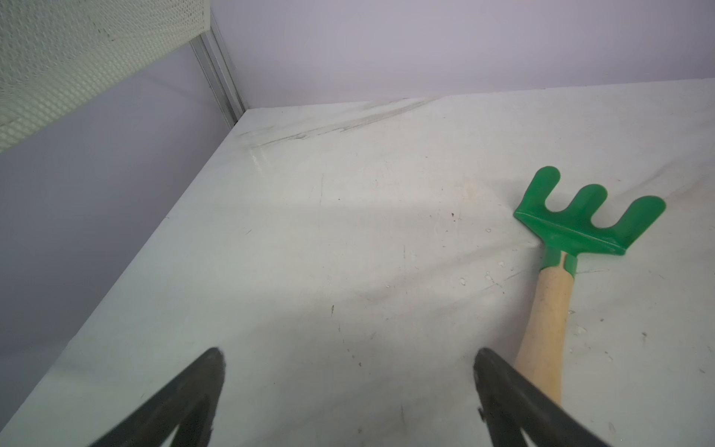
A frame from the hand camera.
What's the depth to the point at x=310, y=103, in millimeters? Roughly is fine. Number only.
437
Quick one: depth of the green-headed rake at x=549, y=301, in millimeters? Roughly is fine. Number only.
146
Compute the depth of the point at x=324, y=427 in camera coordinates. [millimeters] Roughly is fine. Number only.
140
